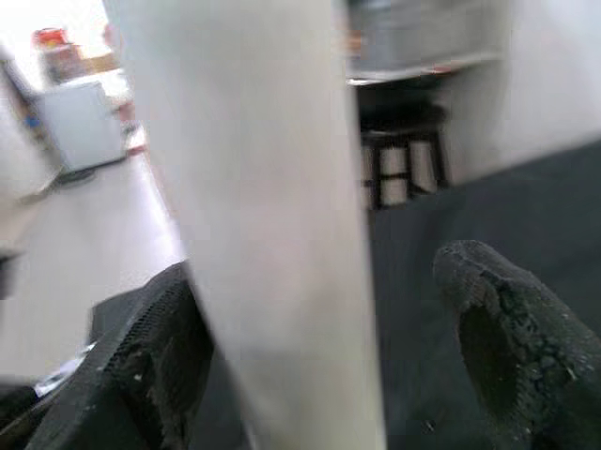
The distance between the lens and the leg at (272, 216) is 6.2 centimeters.
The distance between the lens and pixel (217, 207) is 6.2 centimeters.
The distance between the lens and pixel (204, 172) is 6.0 centimeters.
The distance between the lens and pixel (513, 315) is 6.6 centimeters.
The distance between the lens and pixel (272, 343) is 7.1 centimeters.
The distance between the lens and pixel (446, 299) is 8.5 centimeters.
